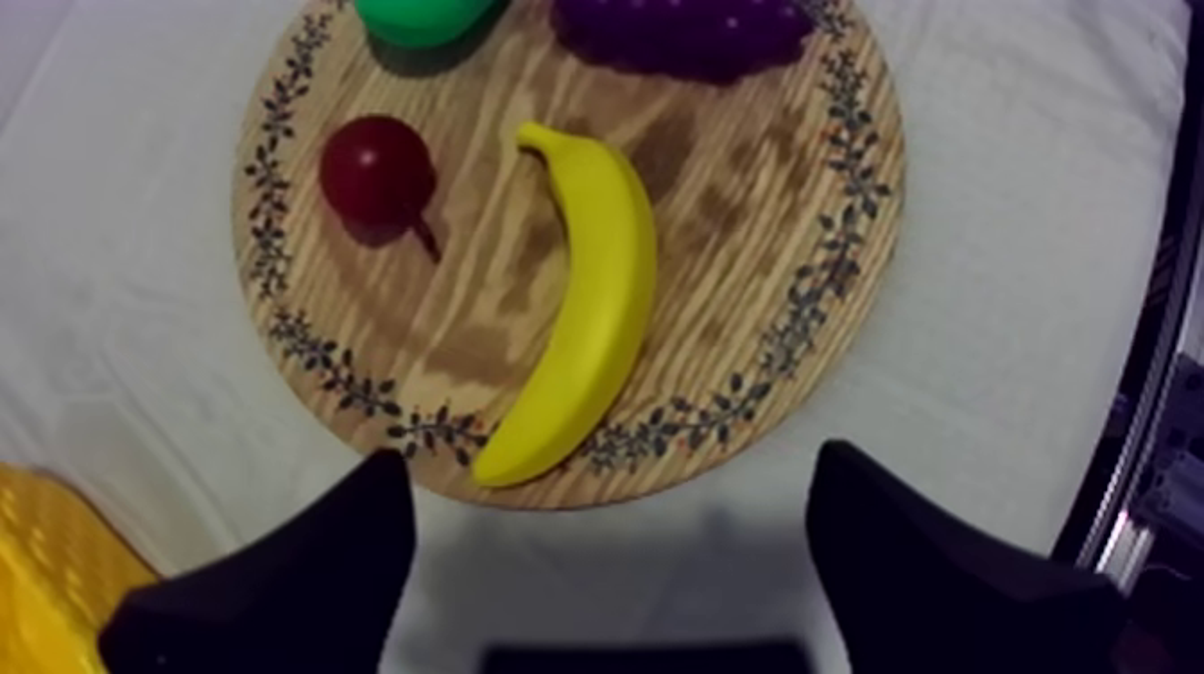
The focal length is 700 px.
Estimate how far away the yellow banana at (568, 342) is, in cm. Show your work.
Real size ≈ 13.8 cm
Edge pixels: (551, 468), (596, 141)
Size in the image = √((596 - 551)² + (468 - 141)²) = 330 px
Depth = focal length × real size / size in the image = 700 × 13.8 / 330 = 29.3 cm
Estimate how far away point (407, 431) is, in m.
0.300
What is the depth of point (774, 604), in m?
0.278
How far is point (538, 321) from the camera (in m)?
0.309
